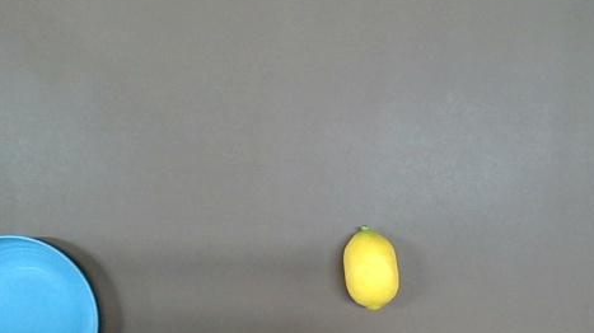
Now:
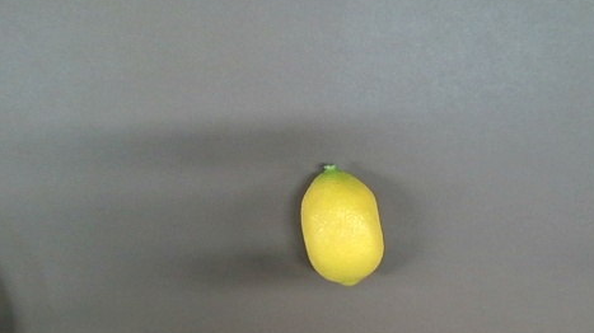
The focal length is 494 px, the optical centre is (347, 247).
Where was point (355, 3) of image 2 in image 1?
[386, 126]
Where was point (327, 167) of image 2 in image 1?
[363, 227]
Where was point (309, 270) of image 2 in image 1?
[346, 297]
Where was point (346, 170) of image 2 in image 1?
[375, 231]
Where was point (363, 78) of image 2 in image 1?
[389, 172]
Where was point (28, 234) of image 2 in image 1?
[147, 264]
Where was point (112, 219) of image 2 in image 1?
[209, 256]
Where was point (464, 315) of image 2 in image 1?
out of view
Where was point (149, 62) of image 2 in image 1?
[251, 155]
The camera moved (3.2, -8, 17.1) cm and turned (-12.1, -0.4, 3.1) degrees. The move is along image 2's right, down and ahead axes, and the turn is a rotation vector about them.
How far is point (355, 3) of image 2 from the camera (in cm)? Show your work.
Same point in image 1: (386, 126)
Lens distortion: small
Without the rotation = (386, 126) rotated by (12.1, 0.4, -3.1) degrees = (383, 5)
Parallax in x = 383 − 355 = 28 px
Pixels from centre = 383 − 347 = 36 px
Depth = (focal length × move right − pixels from centre × move ahead) ÷ parallax = (494 × 3.2 − 36 × 17.1) ÷ 28 = (1580.8 − 615.6) ÷ 28 = 965.2 ÷ 28 = 34.5 cm
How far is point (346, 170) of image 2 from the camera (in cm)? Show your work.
Same point in image 1: (375, 231)
Lens distortion: small
Without the rotation = (375, 231) rotated by (12.1, 0.4, -3.1) degrees = (376, 123)
Parallax in y = 123 − 170 = -47 px
Pixels from centre = 123 − 247 = -124 px
Depth = (focal length × move down − pixels from centre × move ahead) ÷ parallax = (494 × (-8) − (-124) × 17.1) ÷ (-47) = (-3952 − (-2120.4)) ÷ (-47) = -1831.6 ÷ (-47) = 39.0 cm
